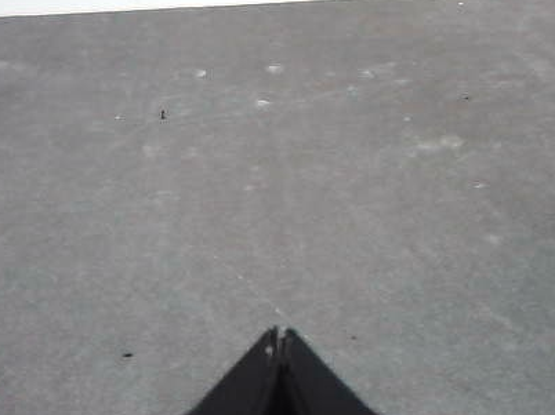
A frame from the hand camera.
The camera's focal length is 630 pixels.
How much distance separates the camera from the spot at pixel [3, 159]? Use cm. 41.9
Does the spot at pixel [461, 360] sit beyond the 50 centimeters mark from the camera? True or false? False
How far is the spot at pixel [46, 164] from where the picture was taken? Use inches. 16.3
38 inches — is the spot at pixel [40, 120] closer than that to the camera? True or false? True
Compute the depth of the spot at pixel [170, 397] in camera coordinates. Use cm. 25.1
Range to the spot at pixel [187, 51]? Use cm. 58.6
